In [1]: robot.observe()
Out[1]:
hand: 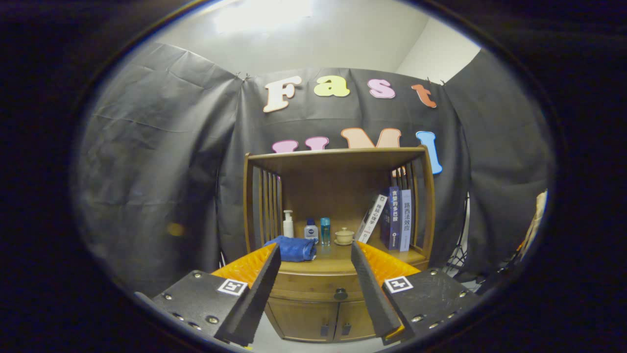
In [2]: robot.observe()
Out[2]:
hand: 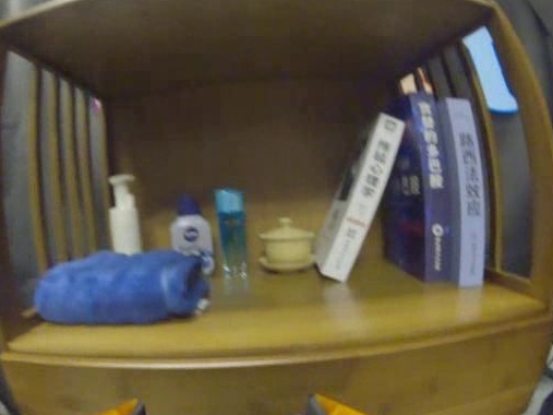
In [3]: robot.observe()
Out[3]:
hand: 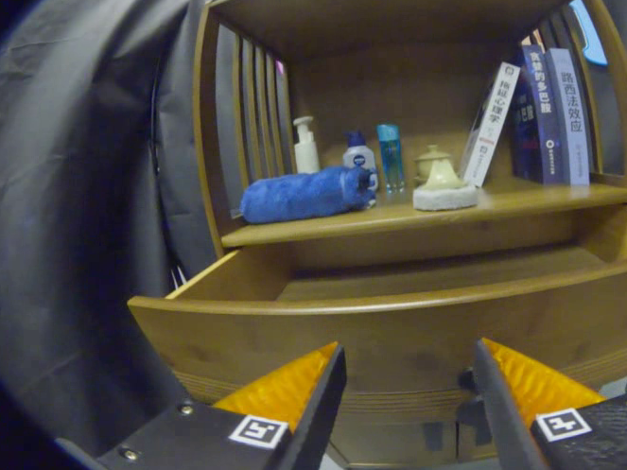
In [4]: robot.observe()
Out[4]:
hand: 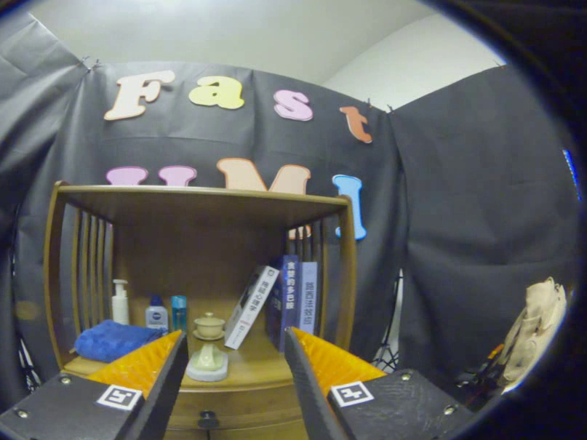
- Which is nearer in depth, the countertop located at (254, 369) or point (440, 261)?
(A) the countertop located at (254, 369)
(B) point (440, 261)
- (A)
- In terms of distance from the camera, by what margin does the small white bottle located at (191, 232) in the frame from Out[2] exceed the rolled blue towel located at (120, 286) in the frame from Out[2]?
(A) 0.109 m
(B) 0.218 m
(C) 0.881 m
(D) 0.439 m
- (B)
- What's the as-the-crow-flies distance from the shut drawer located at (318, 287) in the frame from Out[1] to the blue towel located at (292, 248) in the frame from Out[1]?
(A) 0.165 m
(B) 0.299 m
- (A)
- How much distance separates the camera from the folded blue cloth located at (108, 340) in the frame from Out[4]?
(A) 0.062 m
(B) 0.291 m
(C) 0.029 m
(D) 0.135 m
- (B)
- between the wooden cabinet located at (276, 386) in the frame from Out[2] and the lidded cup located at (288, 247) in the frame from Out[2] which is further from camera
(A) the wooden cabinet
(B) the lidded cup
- (B)
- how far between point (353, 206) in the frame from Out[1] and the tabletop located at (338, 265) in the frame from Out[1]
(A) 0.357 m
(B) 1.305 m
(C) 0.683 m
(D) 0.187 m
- (A)
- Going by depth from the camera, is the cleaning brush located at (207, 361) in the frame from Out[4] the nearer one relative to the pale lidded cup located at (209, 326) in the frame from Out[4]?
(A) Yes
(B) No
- (A)
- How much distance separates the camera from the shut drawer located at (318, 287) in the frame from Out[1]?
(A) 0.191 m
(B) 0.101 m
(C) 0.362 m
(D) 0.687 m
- (C)
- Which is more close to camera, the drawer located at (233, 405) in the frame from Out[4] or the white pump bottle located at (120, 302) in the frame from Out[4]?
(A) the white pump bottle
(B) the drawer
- (B)
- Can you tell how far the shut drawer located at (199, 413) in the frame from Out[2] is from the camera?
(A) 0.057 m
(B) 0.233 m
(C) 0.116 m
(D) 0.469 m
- (B)
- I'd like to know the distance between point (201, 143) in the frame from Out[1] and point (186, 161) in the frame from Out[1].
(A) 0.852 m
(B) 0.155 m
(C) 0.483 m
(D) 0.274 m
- (B)
